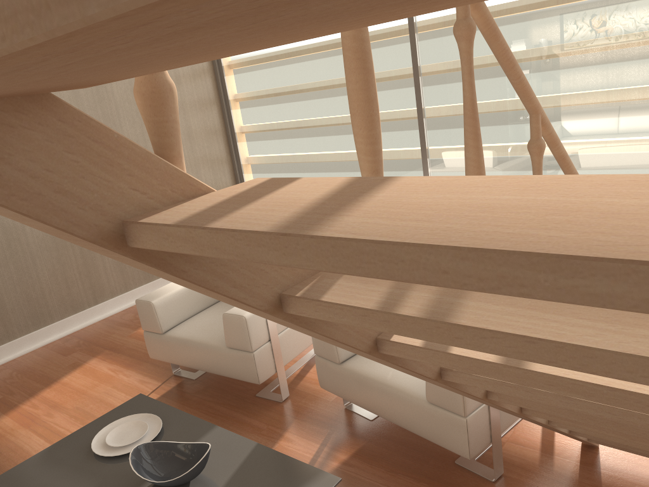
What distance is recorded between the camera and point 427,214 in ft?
1.45

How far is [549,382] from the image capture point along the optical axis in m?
0.82

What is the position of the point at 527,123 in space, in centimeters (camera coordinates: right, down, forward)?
(135, -80, 375)

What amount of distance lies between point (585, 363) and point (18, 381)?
408cm

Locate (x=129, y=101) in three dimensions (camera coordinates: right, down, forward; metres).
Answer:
(-1.67, -1.21, 4.81)

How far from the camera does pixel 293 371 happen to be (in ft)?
11.0

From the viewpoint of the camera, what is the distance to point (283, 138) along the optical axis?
5212 mm

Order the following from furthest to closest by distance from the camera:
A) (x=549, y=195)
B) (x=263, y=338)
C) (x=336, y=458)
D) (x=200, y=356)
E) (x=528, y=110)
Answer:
(x=200, y=356), (x=263, y=338), (x=336, y=458), (x=528, y=110), (x=549, y=195)

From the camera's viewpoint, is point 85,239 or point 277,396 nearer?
point 85,239

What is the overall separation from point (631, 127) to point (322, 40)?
2.43 m

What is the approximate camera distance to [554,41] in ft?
11.5

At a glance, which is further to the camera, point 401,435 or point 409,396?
point 401,435

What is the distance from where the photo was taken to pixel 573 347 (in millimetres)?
552

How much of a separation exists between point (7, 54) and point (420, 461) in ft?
8.22

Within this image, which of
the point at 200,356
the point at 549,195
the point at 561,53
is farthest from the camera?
the point at 561,53

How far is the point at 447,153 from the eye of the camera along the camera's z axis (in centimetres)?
418

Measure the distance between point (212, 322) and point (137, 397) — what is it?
0.64m

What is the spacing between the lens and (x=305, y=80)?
484 cm

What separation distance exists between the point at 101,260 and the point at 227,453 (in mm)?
2997

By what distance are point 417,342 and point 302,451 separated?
186cm

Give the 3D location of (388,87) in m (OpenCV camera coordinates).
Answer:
(0.50, -1.21, 4.35)

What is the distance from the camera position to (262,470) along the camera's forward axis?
2.08 meters

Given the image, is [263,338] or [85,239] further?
[263,338]
